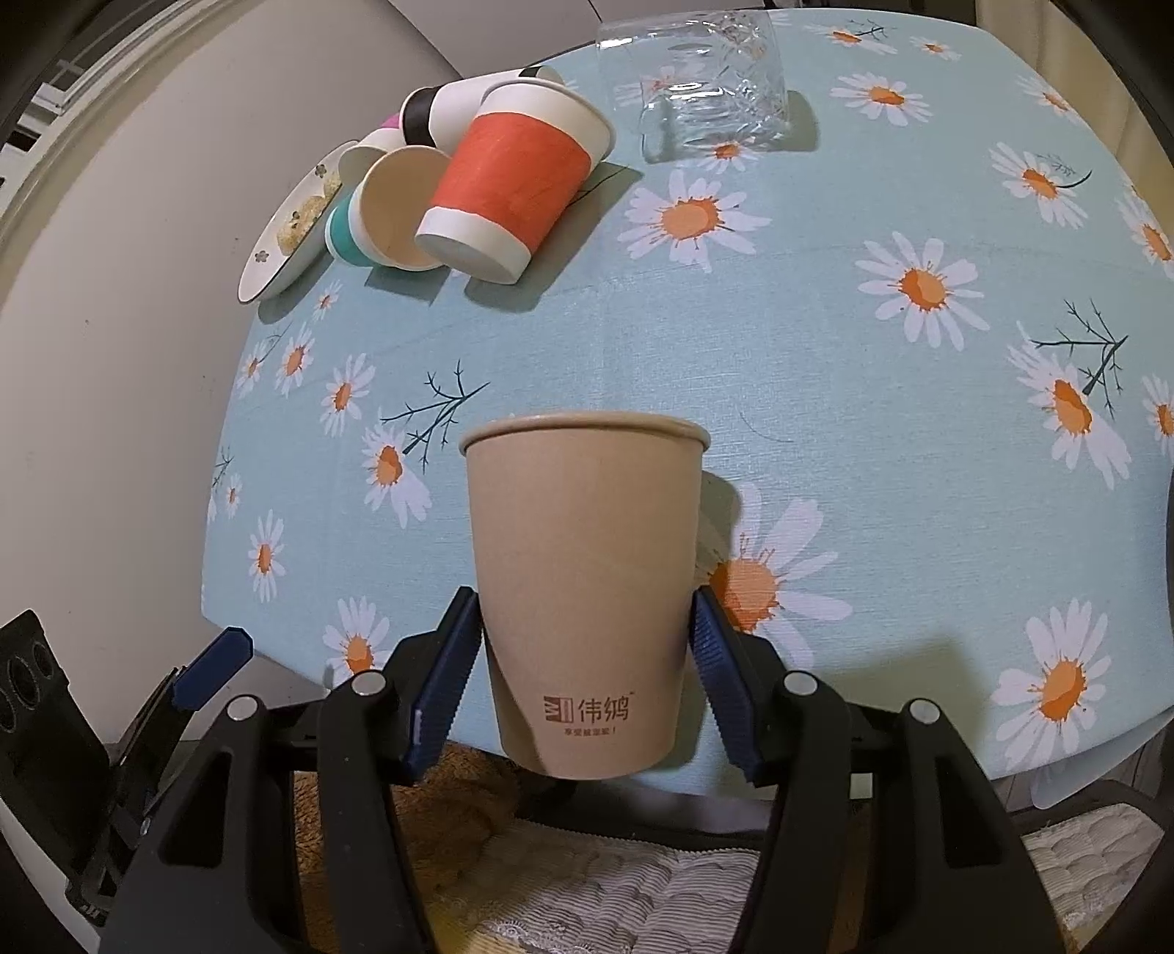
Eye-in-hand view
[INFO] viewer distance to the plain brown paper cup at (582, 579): 3.8in
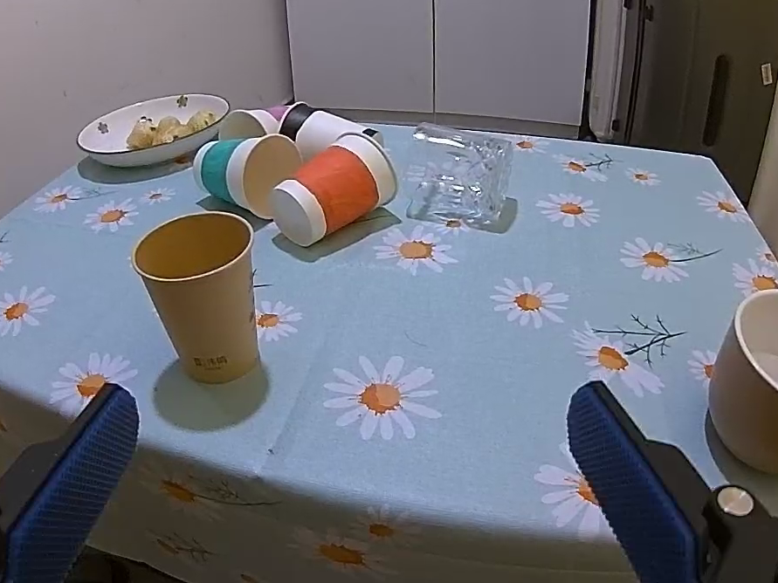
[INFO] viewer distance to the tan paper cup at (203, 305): 11.0in
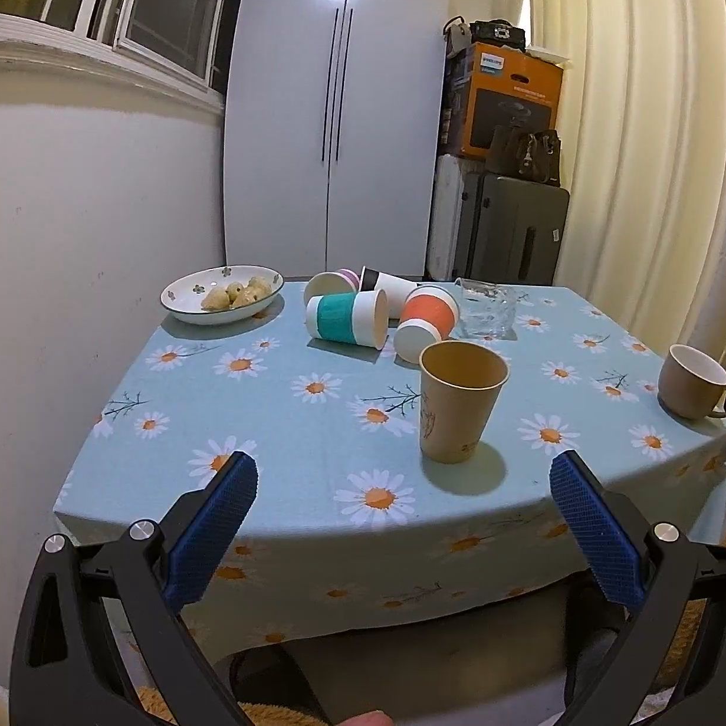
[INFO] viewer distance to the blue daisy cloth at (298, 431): 12.6in
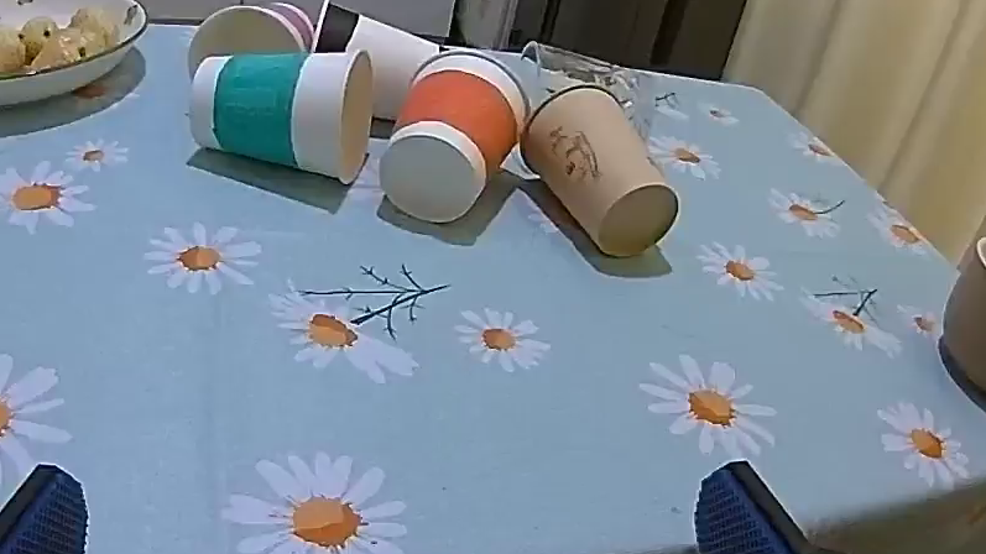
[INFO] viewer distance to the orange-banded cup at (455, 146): 15.1in
